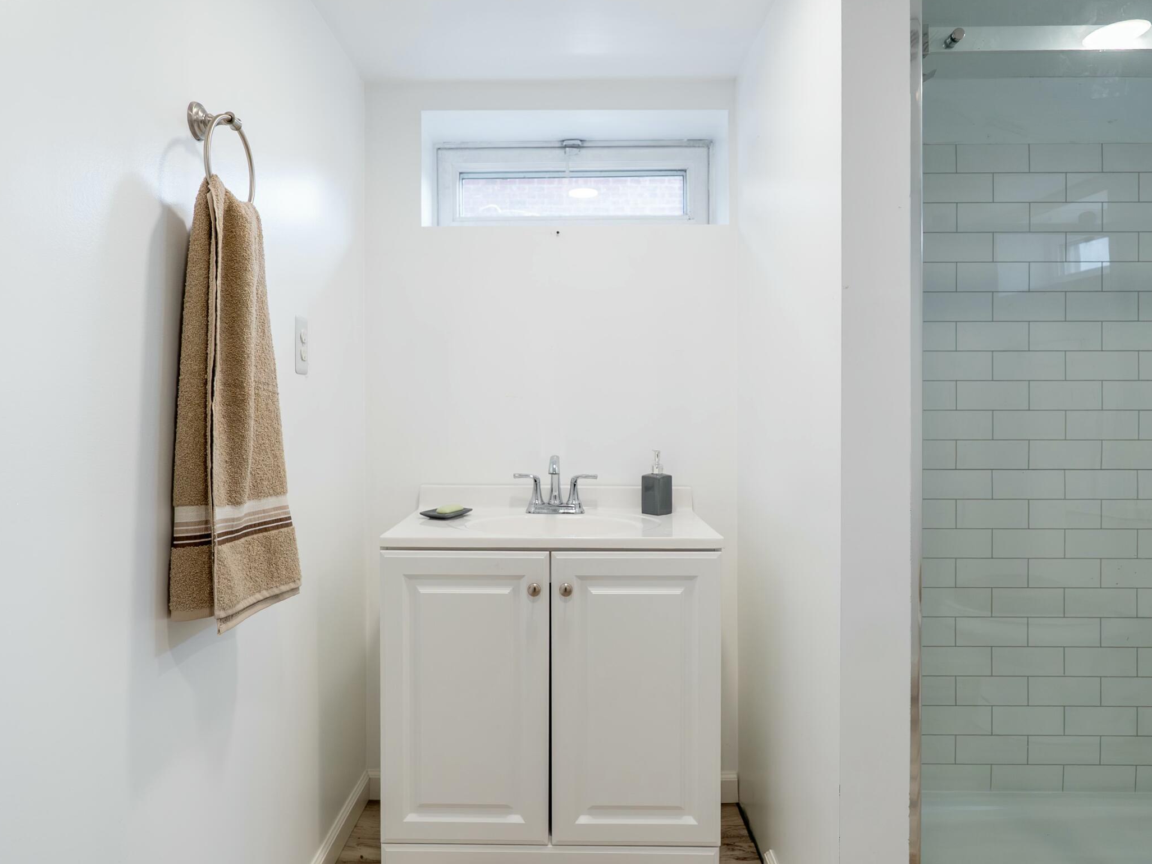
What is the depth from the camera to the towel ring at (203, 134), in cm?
115.0
